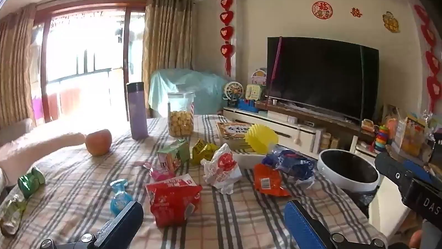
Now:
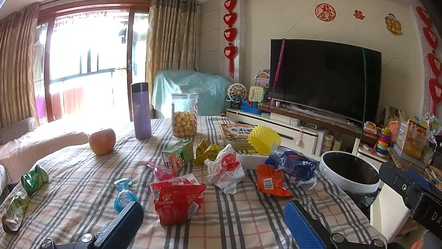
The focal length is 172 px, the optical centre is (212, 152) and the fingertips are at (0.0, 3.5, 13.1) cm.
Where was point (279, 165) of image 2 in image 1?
[276, 164]
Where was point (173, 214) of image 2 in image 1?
[169, 216]
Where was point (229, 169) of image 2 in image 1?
[226, 169]
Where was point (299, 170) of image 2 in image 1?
[297, 170]
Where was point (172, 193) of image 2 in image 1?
[168, 194]
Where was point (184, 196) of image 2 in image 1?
[180, 198]
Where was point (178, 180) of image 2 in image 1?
[174, 181]
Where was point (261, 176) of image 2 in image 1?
[258, 176]
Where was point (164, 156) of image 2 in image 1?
[160, 156]
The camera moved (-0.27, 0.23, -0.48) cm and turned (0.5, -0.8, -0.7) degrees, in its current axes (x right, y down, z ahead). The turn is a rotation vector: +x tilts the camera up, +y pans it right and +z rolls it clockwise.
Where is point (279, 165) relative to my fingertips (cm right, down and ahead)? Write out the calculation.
Match in image 1: (276, 164)
Lens distortion: small
Without the rotation = (276, 164) rotated by (-0.5, 0.8, 0.7) degrees = (279, 166)
Parallax in y = 166 - 165 = 1 px, too small to triangulate
Depth by eye ≈ 29.4 cm
Right of the camera ≈ 12.1 cm
Down from the camera ≈ 2.3 cm
Offset = (right, down, depth) - fingertips = (12.1, 2.3, 29.4) - (0.0, 3.5, 13.1) = (12.1, -1.2, 16.3) cm
Between the fingers? no
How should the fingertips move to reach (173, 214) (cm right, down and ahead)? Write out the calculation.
Match in image 1: (169, 216)
Lens distortion: small
Without the rotation = (169, 216) rotated by (-0.5, 0.8, 0.7) degrees = (171, 217)
Parallax in y = 217 - 214 = 3 px, too small to triangulate
Depth by eye ≈ 22.1 cm
Right of the camera ≈ -5.4 cm
Down from the camera ≈ 8.5 cm
Offset = (right, down, depth) - fingertips = (-5.4, 8.5, 22.1) - (0.0, 3.5, 13.1) = (-5.4, 5.0, 9.0) cm
Between the fingers? no
